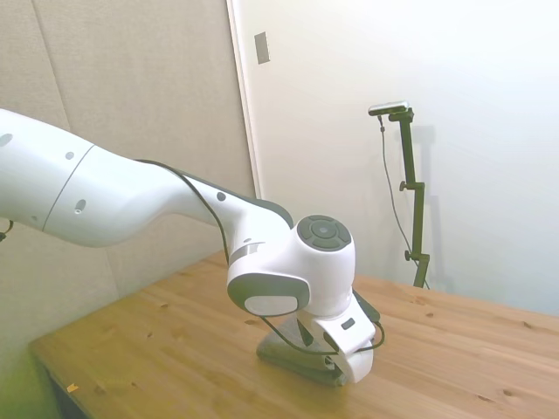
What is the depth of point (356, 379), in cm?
51.1
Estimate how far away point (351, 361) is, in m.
0.488
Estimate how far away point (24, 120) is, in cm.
34.0
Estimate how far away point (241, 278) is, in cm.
43.6
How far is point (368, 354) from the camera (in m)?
0.499
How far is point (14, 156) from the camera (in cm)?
31.9
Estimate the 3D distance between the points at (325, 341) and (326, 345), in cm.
0.8
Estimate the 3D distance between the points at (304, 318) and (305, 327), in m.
0.136
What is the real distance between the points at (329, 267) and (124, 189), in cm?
25.3
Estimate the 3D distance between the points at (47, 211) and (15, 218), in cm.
4.3
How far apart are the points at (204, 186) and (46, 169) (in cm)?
19.6
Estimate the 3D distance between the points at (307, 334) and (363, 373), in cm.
16.3
